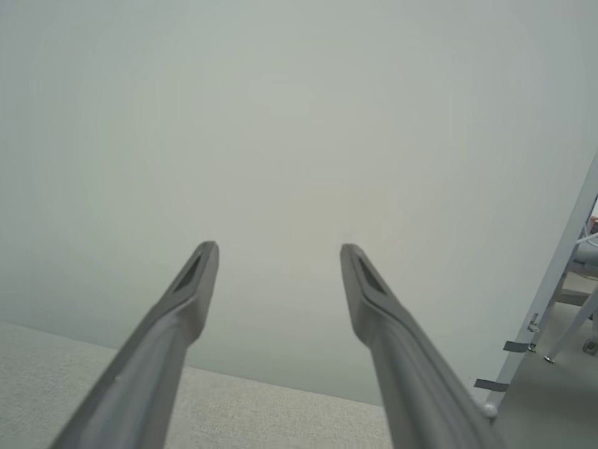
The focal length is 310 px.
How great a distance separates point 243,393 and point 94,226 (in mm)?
445

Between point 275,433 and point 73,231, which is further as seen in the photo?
point 73,231

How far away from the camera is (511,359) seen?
2.001 feet

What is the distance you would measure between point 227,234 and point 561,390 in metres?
1.43

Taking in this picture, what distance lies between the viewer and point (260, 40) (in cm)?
48.1

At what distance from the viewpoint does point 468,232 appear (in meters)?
0.55

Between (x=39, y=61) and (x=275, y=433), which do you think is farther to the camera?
(x=39, y=61)

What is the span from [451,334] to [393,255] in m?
0.20

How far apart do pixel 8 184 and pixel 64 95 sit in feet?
0.78

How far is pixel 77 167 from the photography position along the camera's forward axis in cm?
55.0

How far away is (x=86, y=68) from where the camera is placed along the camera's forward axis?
502mm

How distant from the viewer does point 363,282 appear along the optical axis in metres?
0.09

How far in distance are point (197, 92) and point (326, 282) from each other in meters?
0.41

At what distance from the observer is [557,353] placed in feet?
4.50

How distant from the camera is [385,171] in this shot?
1.726ft

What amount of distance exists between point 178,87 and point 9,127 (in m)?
0.37

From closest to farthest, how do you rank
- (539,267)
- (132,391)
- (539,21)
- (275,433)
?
(132,391), (275,433), (539,21), (539,267)

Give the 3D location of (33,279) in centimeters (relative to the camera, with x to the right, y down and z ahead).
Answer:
(-59.2, 12.4, 62.1)

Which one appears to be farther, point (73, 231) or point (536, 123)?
point (73, 231)

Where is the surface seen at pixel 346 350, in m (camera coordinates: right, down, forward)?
(0.092, 0.249, 0.618)

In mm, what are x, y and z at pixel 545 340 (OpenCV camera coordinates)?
(1129, 530, 1478)

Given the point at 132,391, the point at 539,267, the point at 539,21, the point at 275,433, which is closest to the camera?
the point at 132,391

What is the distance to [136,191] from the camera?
0.56 meters
